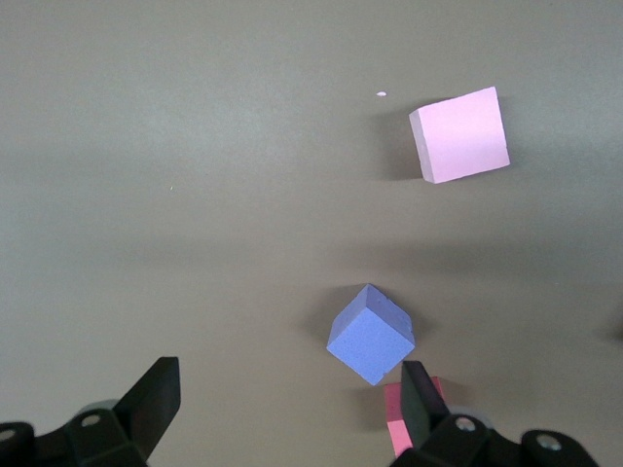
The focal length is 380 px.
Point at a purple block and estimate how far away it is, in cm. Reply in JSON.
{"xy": [371, 338], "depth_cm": 34.8}
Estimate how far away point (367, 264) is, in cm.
39.4
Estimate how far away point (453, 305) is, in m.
0.393
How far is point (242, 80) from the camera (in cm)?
36.5
